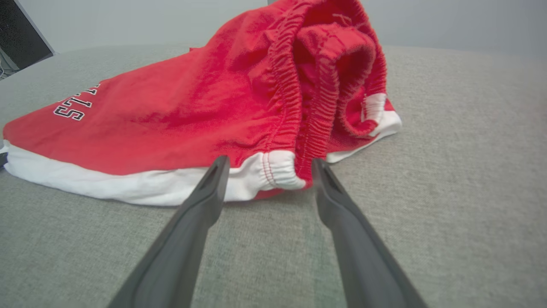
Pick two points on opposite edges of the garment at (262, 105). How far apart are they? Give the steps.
Real size ≈ 23.4 cm
Edges: (75, 193), (382, 50)
Apparent size = √((382 − 75)² + (193 − 50)²) = 339 px
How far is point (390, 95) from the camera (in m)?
0.197
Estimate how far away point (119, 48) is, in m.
0.414
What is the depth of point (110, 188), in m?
0.142
